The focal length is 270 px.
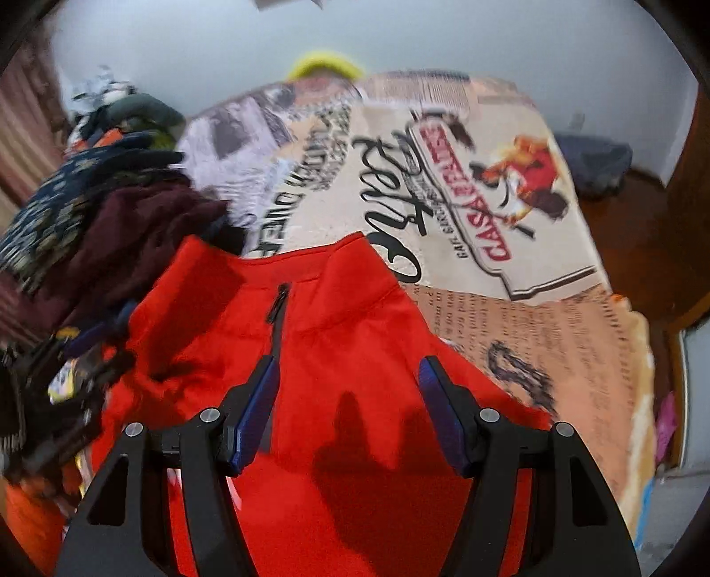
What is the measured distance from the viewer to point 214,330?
23.2 cm

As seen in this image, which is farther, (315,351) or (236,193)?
(236,193)

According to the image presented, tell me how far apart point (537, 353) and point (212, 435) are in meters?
0.246

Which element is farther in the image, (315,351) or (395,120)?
(395,120)

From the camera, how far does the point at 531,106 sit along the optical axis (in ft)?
1.152

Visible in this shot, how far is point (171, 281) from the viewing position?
192mm

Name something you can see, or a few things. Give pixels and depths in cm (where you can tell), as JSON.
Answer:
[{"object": "jacket", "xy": [346, 310], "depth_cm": 21.6}, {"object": "dark bag", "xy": [595, 164]}]

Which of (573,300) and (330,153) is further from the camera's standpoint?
(330,153)

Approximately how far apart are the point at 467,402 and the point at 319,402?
0.444 ft

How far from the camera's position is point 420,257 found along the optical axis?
25.4 cm

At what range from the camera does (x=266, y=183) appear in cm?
37.3

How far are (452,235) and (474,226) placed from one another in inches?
1.47

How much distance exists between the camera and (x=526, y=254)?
0.266 m

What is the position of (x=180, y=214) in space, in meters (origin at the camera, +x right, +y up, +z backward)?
(-0.159, 0.076, -0.218)

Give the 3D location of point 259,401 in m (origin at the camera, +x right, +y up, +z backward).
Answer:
(-0.030, -0.037, -0.086)

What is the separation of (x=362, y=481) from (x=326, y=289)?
150 millimetres

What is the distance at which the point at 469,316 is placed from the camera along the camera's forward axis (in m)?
0.228

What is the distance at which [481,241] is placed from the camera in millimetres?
274
